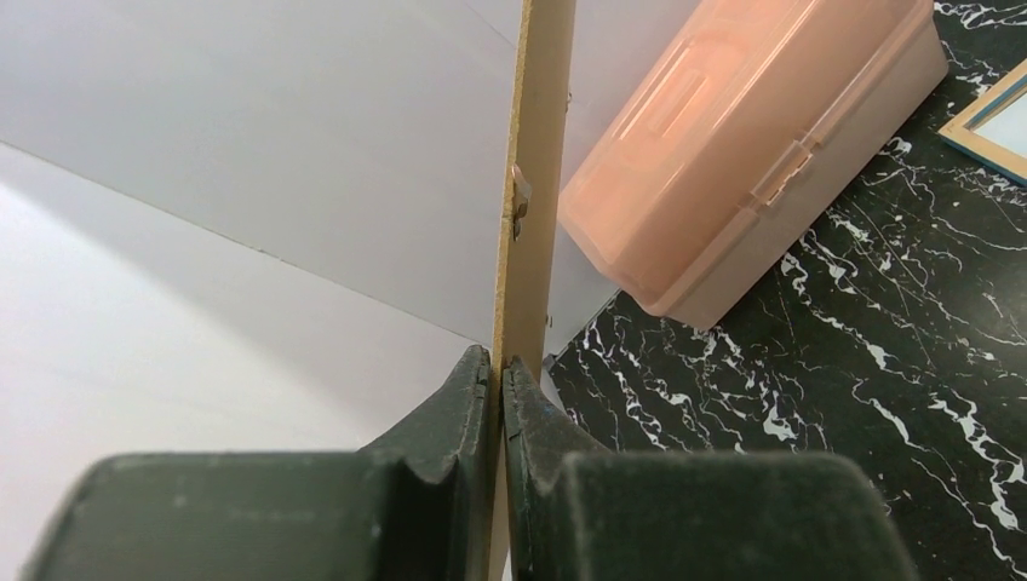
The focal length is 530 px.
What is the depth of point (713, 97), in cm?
55.9
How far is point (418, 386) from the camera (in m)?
0.712
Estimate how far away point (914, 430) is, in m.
0.472
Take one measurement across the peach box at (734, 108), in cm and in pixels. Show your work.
Real span ≈ 26.8 cm
Endpoints: (667, 49), (834, 197)
Span in pixels = √((834 − 667)² + (197 − 49)²) = 223 px
